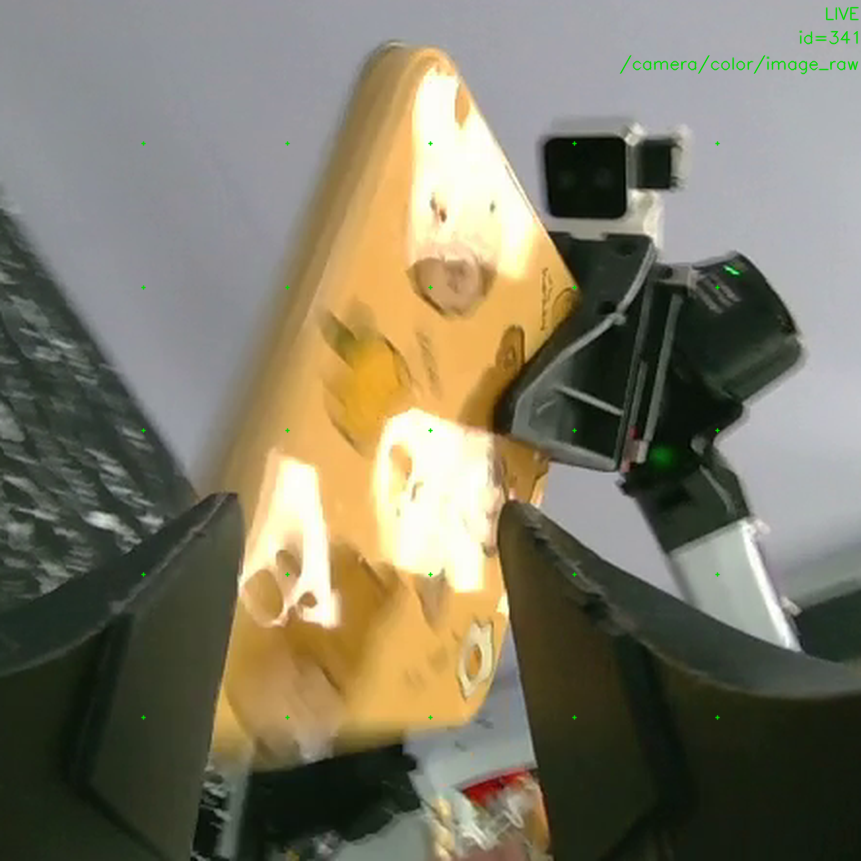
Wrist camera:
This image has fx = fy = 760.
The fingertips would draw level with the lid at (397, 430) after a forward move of fifty-two millimetres.
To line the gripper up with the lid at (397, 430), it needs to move six millimetres right.
